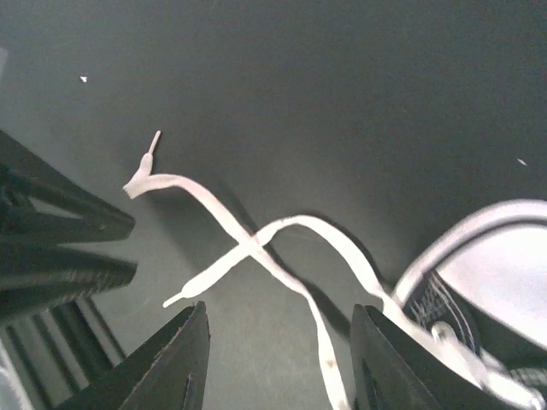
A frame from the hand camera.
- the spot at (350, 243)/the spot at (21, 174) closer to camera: spot at (21, 174)
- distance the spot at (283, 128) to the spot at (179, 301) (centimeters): 13.6
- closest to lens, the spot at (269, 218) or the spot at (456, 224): spot at (456, 224)
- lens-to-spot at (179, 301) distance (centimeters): 22.9
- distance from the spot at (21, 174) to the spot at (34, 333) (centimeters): 19.6
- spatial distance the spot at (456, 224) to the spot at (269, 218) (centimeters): 10.6
